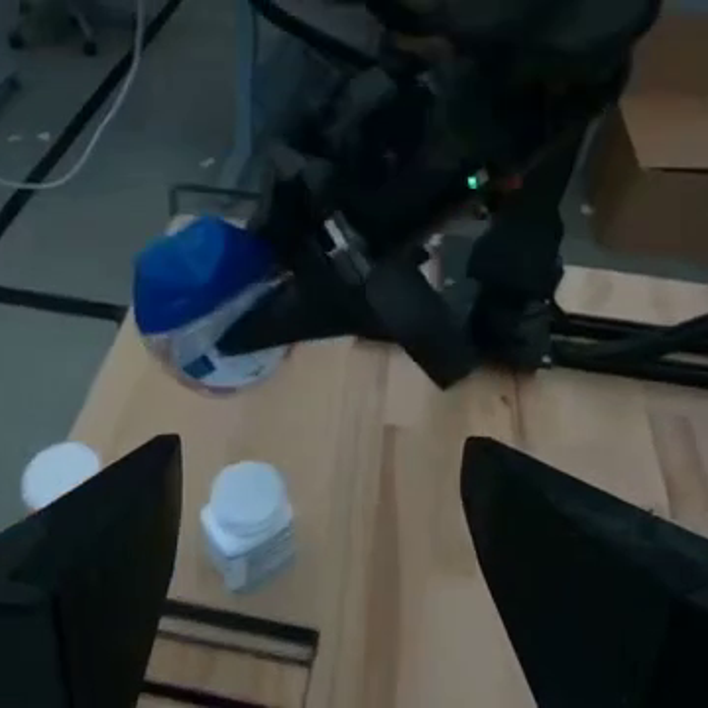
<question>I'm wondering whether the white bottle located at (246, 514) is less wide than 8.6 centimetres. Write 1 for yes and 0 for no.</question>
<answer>1</answer>
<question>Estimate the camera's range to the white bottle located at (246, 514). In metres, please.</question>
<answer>That's 0.339 metres.</answer>
